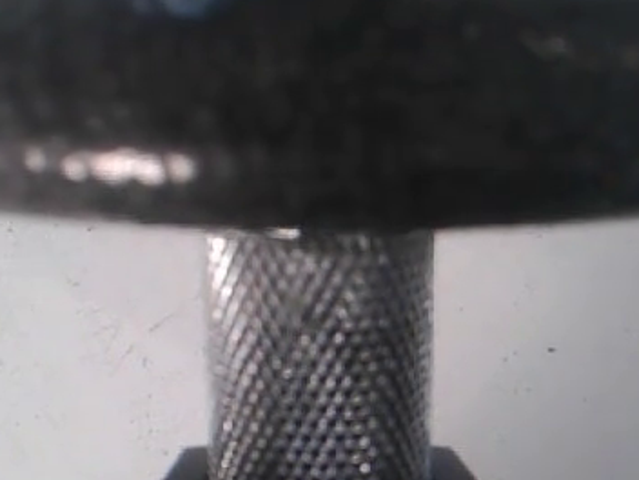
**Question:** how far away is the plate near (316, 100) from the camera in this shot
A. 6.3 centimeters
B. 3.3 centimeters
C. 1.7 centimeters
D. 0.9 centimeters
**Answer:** A.

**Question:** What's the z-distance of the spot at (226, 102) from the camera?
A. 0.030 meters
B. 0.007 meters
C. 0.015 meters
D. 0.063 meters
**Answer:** D.

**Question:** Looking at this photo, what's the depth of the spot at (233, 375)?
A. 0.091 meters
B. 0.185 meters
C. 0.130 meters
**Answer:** A.

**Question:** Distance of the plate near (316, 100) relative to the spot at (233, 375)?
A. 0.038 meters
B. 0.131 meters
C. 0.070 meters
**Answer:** A.

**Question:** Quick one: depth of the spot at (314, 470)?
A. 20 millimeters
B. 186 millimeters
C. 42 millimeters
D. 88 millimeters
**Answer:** D.

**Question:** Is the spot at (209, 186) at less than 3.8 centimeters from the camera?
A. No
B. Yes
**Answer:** A.

